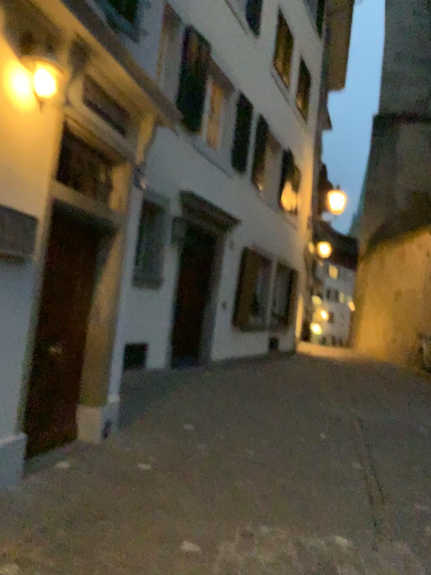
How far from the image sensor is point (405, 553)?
319 centimetres

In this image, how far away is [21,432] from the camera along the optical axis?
353cm

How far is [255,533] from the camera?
10.5 feet

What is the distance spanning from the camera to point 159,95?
15.2 ft

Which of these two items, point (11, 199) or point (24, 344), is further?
point (24, 344)

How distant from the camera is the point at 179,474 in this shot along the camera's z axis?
4032 mm

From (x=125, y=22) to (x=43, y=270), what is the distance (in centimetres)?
204

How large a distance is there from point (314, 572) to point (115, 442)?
7.48ft

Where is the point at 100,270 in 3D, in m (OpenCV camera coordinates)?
(-1.01, -0.15, 4.66)

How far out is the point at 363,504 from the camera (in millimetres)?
3907

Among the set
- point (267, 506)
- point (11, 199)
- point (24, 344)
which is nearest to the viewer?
point (11, 199)

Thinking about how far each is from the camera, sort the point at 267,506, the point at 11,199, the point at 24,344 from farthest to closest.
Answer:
the point at 267,506 → the point at 24,344 → the point at 11,199

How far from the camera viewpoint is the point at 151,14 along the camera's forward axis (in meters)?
4.53

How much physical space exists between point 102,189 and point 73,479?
2.27m

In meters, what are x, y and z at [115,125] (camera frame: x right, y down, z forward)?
(-0.80, -1.30, 4.26)

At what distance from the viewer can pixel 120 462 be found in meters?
4.13

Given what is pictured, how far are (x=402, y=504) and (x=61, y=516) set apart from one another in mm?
2491

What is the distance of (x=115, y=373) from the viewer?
15.6 feet

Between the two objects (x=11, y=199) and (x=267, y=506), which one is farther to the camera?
(x=267, y=506)

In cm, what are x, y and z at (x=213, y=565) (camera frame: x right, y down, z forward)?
(-1, 145, 277)

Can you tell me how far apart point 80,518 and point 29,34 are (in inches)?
112

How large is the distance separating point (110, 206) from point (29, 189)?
1330 mm
